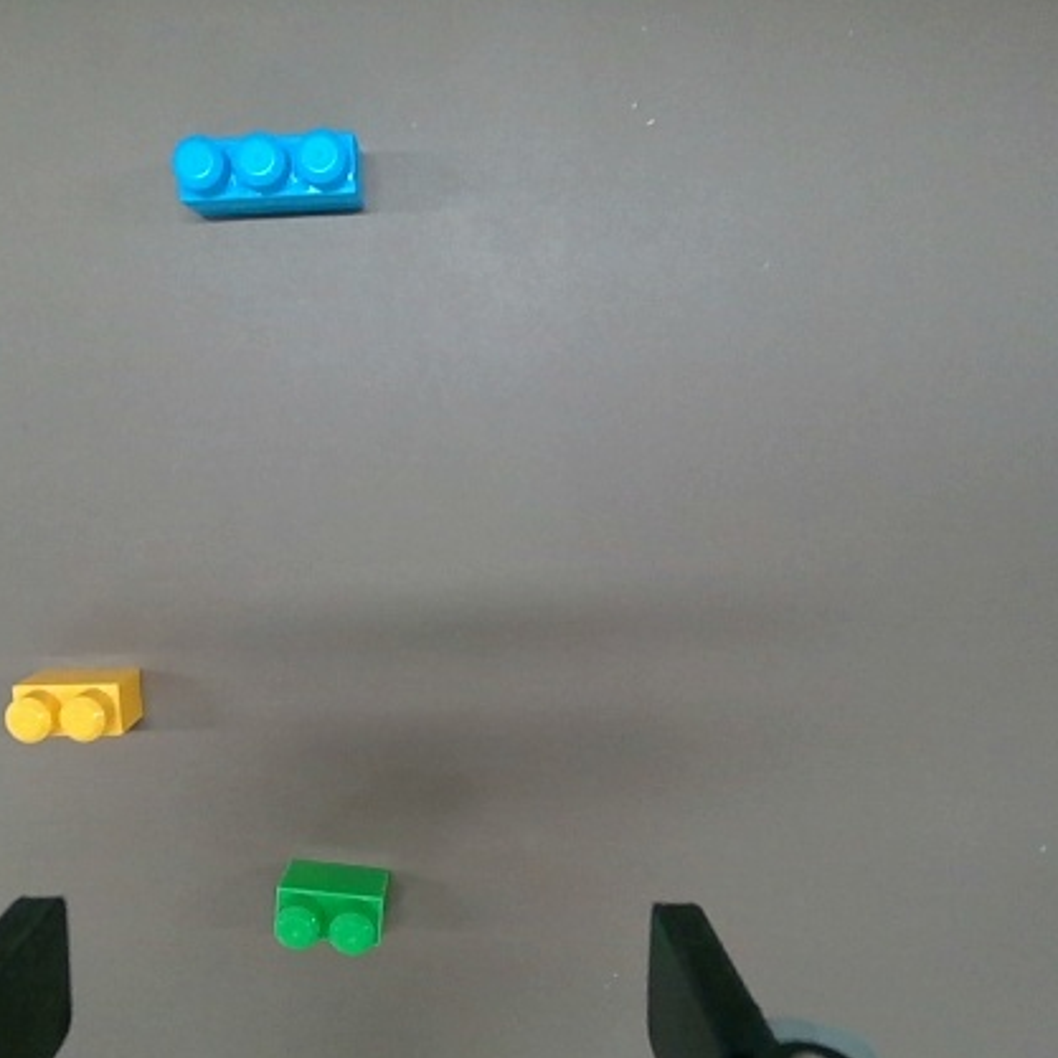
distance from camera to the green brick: 569 millimeters.
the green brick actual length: 66 millimeters.
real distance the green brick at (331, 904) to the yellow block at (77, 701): 186 millimeters.
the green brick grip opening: 46 millimeters.
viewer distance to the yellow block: 548 millimeters.
